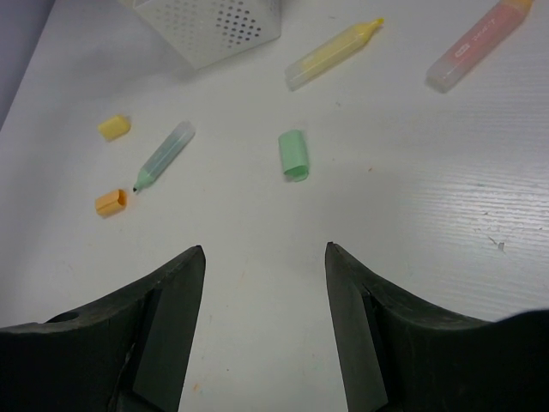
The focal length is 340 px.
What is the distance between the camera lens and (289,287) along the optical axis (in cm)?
28.8

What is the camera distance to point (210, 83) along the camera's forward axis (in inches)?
15.85

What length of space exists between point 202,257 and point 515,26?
29.3 cm

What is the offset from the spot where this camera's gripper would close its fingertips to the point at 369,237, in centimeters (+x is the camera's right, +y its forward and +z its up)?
(7.9, 12.0, -0.4)

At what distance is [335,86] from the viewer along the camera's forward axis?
322 mm

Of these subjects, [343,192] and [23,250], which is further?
[23,250]

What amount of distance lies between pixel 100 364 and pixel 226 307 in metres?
0.255

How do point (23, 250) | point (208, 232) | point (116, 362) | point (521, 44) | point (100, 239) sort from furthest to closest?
point (23, 250) → point (100, 239) → point (208, 232) → point (521, 44) → point (116, 362)

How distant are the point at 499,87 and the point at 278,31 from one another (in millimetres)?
227

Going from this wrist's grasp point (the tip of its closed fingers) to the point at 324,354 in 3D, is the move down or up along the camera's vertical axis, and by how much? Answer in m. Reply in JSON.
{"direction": "down", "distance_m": 0.093}

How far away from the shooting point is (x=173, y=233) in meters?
0.363

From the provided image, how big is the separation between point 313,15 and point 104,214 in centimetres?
33.2

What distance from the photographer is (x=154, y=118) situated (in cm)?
43.2

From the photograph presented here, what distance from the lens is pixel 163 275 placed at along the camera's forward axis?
10.5 centimetres

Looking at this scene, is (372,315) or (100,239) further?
(100,239)

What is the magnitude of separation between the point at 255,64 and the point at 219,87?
5.0cm

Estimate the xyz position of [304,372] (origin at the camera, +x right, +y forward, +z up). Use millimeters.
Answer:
(22, 263, -128)

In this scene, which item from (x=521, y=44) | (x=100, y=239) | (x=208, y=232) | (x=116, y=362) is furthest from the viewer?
(x=100, y=239)

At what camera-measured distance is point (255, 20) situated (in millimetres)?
350

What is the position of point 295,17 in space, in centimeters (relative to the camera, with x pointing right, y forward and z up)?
(2.1, 37.0, 21.0)

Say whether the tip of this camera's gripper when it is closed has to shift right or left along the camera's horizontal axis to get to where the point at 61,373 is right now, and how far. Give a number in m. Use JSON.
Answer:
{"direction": "left", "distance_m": 0.029}

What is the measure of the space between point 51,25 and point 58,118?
0.259 metres

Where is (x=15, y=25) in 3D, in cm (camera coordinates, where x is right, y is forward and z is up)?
(-51.2, 65.8, 35.9)

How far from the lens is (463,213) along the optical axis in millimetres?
244

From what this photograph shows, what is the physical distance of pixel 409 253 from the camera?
0.253 meters

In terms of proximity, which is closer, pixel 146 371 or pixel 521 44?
pixel 146 371

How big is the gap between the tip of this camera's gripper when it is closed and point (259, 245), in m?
0.164
